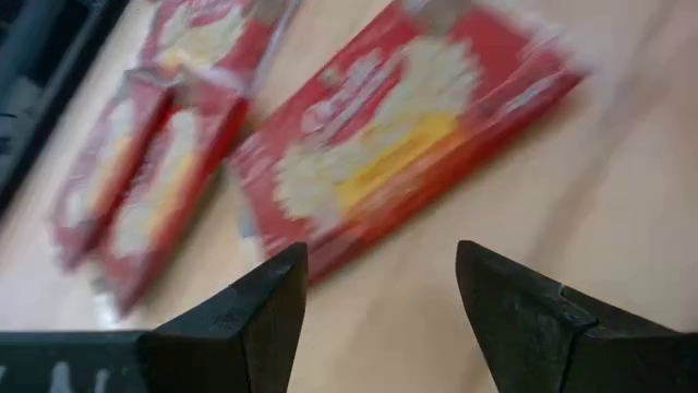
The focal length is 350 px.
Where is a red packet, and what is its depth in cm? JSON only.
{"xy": [190, 146], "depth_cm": 23.1}
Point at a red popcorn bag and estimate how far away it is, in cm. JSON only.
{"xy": [434, 88], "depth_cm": 16.3}
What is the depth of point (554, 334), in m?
0.06
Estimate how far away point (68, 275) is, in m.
0.29
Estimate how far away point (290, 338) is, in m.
0.09
